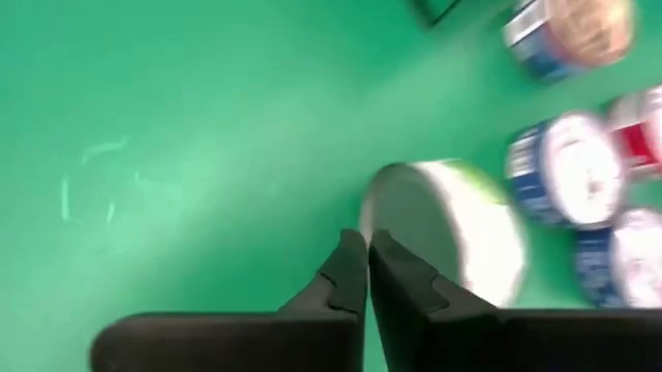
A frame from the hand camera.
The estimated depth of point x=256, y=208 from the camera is 190 mm.
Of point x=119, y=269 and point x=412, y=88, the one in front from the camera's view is point x=119, y=269.
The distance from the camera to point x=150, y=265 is 167 mm.
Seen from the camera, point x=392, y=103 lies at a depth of 232 mm.
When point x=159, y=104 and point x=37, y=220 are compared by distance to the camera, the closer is point x=37, y=220.
